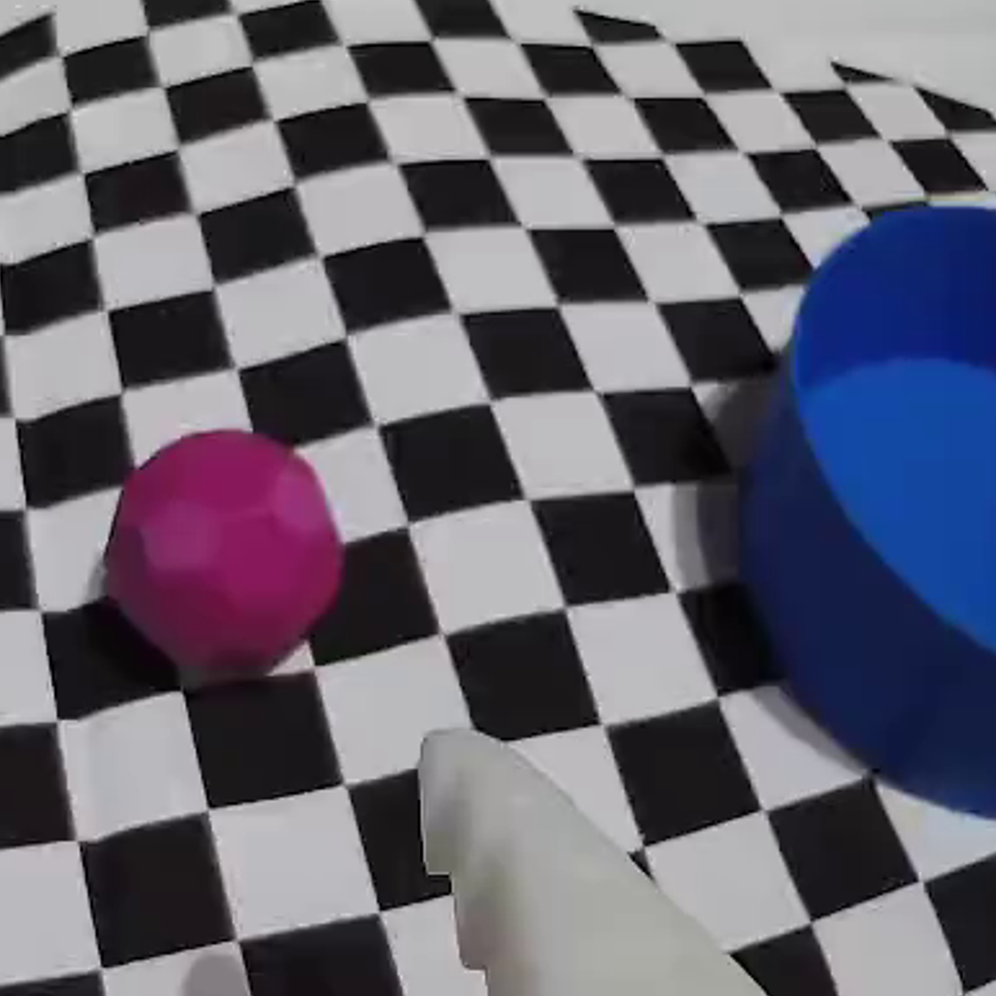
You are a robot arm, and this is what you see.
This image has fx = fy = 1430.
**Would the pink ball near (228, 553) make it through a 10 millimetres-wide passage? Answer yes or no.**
no

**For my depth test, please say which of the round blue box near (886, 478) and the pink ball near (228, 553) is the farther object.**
the round blue box

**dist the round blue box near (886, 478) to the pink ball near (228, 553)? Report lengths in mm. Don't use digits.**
one hundred twenty-four millimetres

